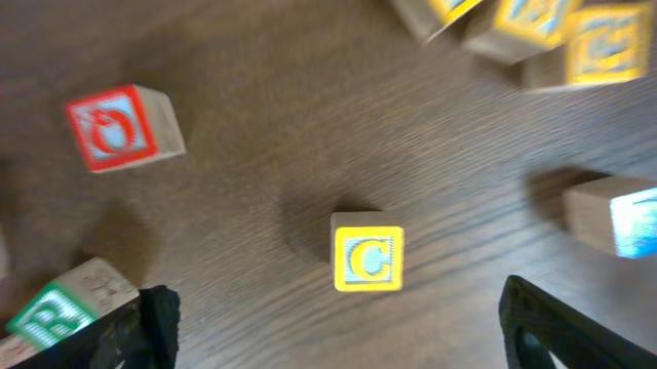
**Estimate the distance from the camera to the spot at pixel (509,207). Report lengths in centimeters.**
18.0 cm.

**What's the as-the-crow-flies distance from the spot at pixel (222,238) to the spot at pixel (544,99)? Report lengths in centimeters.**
18.4 cm.

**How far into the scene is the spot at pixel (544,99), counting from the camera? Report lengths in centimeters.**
17.2 cm.

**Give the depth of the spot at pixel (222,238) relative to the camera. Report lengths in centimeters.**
17.5 cm.

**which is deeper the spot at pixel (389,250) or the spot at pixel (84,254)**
The spot at pixel (84,254).

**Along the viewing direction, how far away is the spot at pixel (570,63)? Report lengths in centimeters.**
14.0 cm.

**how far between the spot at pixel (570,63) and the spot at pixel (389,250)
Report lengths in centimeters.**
11.1 cm.

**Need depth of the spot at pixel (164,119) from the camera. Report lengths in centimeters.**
15.3 cm.

